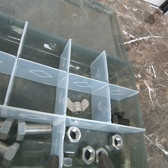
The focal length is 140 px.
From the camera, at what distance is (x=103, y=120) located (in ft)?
0.751

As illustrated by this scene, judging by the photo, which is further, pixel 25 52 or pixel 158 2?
pixel 158 2

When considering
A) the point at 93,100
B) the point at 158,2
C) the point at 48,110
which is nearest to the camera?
the point at 48,110

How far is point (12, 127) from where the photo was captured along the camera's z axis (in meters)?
0.189

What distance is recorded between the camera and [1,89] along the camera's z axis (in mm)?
211

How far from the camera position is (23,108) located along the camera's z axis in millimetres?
215

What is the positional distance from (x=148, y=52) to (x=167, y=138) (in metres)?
0.239

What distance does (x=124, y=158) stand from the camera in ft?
0.871

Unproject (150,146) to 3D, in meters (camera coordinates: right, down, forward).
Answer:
(0.144, 0.127, 0.310)

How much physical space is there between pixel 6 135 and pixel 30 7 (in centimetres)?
24.9

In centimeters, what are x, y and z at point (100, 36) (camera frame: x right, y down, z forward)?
(4.1, -11.5, 36.8)

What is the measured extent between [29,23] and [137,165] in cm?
31.8

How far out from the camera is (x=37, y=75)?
0.221m

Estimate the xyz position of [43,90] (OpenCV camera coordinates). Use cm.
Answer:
(-7.1, 1.1, 24.1)

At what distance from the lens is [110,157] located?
25.4 centimetres

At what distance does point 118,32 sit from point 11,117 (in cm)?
32.1

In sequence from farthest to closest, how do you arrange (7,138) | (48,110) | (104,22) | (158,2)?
(158,2), (104,22), (48,110), (7,138)

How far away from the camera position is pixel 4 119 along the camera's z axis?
0.612ft

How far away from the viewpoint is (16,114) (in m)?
0.173

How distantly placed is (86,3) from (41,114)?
33.8 cm

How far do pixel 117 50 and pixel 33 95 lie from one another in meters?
0.237

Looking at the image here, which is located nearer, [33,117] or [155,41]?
[33,117]
